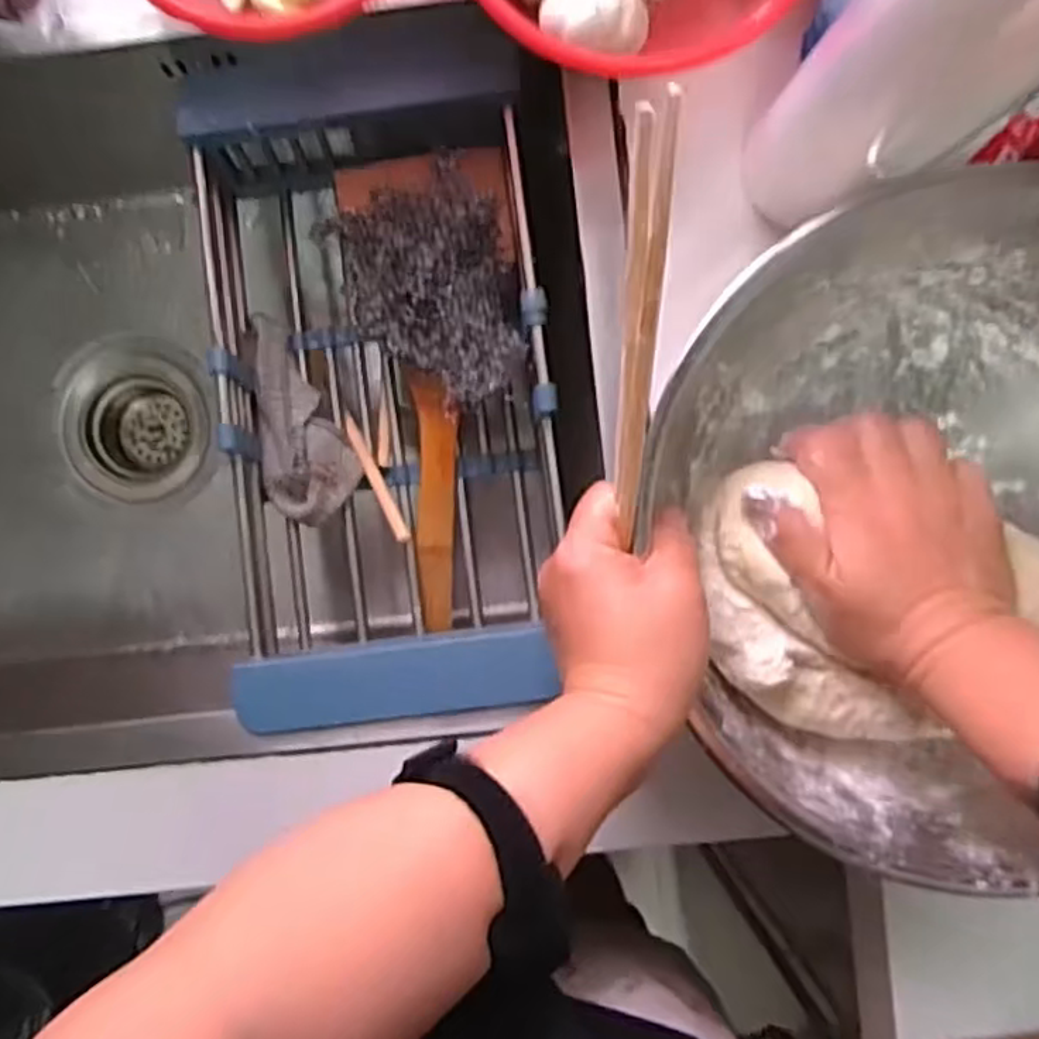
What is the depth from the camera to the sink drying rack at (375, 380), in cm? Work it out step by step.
Edges: (349, 35), (411, 717)
Physical size across the line of sight ≈ 39.9 cm
Size in the image = √((411 − 349)² + (717 − 35)²) = 685 px
Focal length ≈ 900 px
Distance = focal length × physical size / size in the image = 900 × 39.9 / 685 = 52.4 cm
